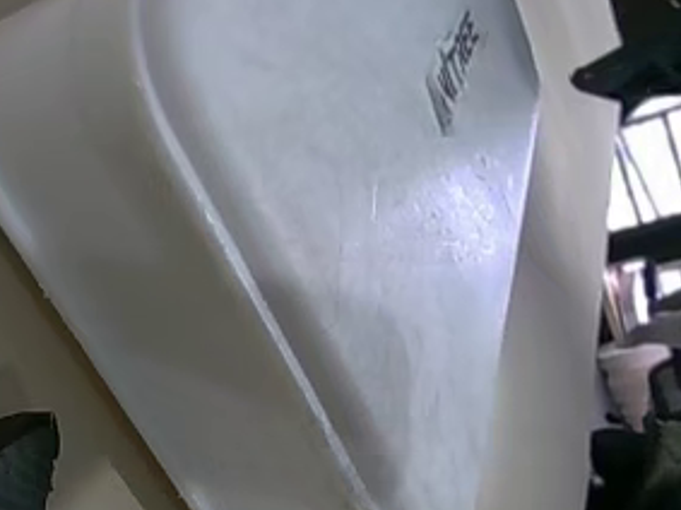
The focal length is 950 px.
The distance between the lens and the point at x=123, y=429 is 0.11 meters.
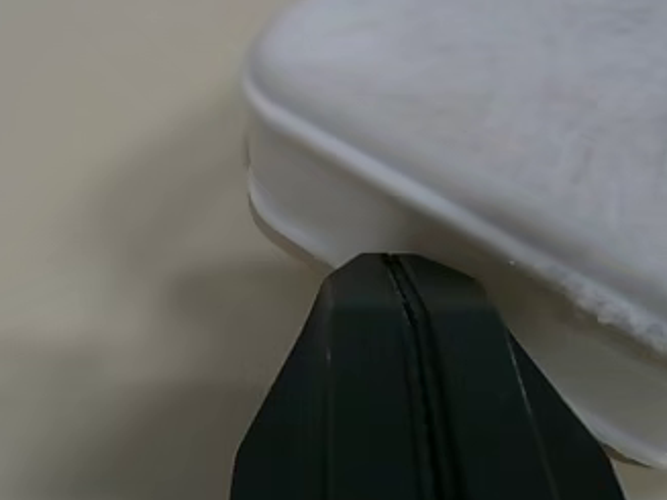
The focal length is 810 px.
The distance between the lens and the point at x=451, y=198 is 0.09 meters.
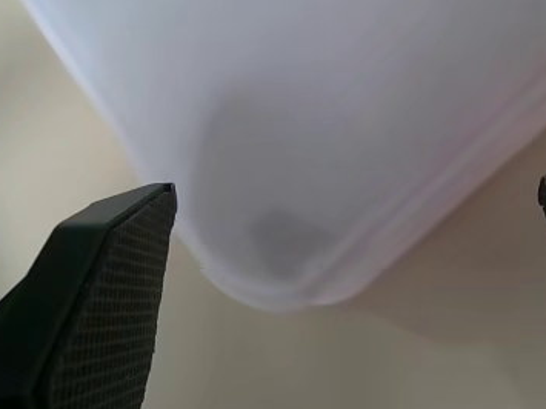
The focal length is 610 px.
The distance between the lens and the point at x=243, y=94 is 0.11 meters.
